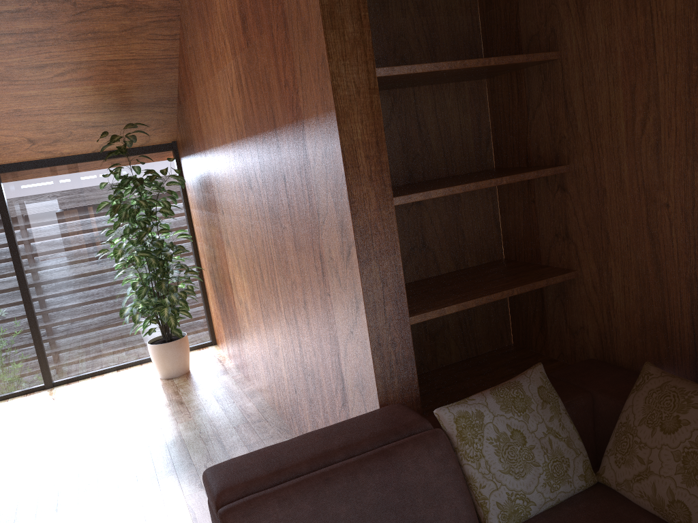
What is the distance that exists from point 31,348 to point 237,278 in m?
1.81

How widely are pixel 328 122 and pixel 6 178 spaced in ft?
10.4

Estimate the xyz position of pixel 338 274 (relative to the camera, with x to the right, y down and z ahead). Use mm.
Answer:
(-67, 30, 1965)

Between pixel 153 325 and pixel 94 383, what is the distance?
0.57m

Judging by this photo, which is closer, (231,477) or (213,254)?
(231,477)

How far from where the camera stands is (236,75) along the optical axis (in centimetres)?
257

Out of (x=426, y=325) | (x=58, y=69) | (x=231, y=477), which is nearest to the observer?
(x=231, y=477)

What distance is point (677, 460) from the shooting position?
57.6 inches

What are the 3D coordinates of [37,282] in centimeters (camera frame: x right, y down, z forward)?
(-221, 12, 414)

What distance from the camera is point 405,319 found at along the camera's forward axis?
188 cm

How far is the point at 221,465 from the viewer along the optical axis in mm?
1595

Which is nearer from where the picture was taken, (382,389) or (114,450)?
(382,389)

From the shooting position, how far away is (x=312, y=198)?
2035 millimetres

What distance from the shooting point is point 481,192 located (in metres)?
2.45

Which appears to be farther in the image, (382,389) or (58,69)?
(58,69)

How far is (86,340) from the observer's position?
4.32 meters

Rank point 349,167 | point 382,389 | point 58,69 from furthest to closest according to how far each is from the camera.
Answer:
point 58,69 → point 382,389 → point 349,167

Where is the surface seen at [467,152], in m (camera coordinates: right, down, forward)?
(0.43, -0.45, 2.40)

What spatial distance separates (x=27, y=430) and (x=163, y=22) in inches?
97.3

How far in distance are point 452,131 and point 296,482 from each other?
1473mm

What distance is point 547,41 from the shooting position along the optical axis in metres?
2.06

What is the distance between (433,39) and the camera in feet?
7.49

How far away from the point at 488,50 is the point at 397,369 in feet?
4.28
